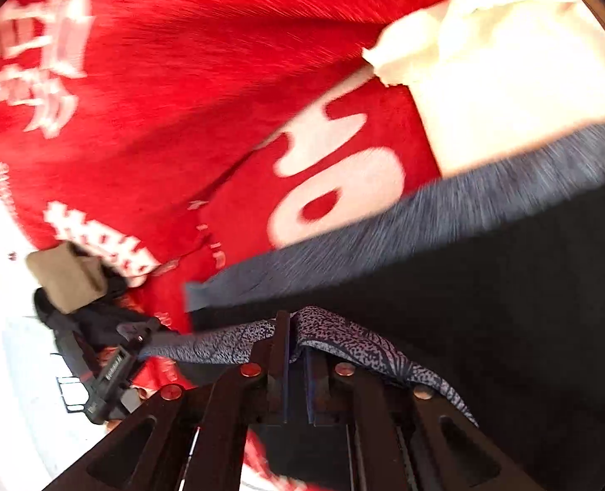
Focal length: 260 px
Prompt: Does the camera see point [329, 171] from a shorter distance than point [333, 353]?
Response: no

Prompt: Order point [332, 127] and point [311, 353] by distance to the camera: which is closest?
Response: point [311, 353]

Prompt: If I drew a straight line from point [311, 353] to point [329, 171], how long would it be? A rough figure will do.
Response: 126 mm

